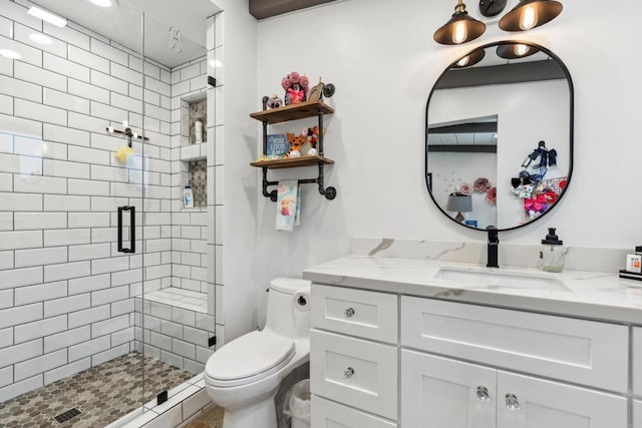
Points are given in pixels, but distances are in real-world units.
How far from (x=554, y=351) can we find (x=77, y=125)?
264 cm

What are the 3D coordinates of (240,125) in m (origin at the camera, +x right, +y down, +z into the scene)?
(-0.54, -0.59, 1.93)

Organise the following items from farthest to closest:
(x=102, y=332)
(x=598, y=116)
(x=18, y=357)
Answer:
1. (x=102, y=332)
2. (x=18, y=357)
3. (x=598, y=116)

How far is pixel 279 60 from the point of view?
6.50 ft

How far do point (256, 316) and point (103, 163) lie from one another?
1.45 metres

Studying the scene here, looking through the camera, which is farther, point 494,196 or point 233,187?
point 233,187

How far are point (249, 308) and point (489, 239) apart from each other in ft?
4.94

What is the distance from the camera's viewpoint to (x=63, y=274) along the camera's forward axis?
1.79m

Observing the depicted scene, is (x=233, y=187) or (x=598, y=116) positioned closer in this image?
(x=598, y=116)

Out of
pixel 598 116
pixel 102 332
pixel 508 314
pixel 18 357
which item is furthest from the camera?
pixel 102 332

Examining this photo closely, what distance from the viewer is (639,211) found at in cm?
121

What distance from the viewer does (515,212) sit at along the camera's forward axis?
1.38 meters

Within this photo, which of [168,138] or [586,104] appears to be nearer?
[586,104]

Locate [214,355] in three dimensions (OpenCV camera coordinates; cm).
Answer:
(-52, 69, 142)

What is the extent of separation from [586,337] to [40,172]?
2583mm

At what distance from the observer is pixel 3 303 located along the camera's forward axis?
5.16 feet

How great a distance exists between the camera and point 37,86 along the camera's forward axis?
1.67m

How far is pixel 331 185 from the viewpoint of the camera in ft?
5.94

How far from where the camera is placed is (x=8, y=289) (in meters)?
1.59

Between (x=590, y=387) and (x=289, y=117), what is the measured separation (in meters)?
1.82

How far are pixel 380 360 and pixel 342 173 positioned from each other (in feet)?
3.50

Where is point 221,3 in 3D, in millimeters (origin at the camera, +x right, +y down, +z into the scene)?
(-607, -1280, 1761)

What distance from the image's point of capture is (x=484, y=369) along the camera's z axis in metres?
0.92
